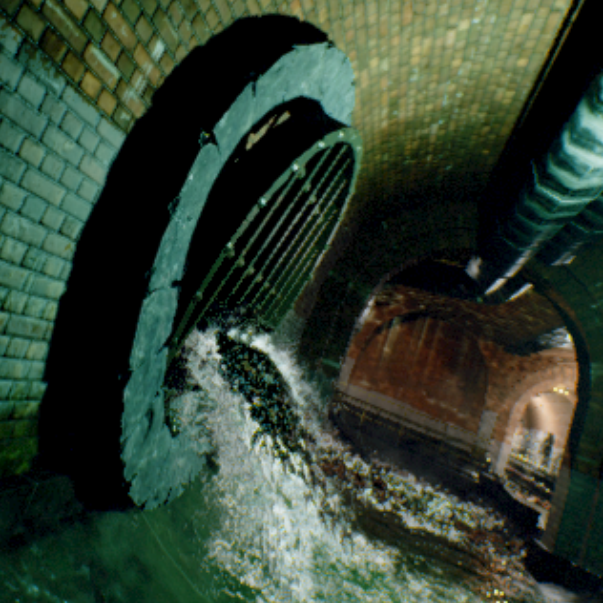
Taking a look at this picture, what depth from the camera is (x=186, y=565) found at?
4100 mm

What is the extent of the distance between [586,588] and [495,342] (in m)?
14.6

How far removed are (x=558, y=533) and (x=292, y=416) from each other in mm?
3627

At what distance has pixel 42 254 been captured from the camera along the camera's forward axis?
7.93 feet

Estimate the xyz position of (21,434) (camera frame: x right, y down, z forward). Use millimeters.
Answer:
(-1304, 613, 2791)

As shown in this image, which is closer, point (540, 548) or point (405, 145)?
point (405, 145)

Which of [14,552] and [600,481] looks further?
[600,481]

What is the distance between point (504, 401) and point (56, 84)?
23.6 metres

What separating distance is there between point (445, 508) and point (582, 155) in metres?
18.4

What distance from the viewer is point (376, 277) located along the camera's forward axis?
395 inches

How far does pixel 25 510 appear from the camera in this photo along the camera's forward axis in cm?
287

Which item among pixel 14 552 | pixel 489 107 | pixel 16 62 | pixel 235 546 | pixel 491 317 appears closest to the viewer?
pixel 16 62

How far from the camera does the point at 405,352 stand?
24.7 m

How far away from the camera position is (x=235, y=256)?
3769 millimetres

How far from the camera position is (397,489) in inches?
864

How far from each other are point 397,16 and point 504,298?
366 inches

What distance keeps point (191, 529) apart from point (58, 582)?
1814 mm

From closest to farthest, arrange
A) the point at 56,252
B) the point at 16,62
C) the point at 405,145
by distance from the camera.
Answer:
the point at 16,62, the point at 56,252, the point at 405,145

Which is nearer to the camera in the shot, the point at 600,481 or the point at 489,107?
the point at 489,107

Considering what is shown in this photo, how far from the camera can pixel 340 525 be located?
7736 mm

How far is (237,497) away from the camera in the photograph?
6.08 meters

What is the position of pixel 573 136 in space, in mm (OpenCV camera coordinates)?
(1986, -1277, 4889)

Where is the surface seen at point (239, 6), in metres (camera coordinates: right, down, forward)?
(-0.32, -1.60, 3.10)
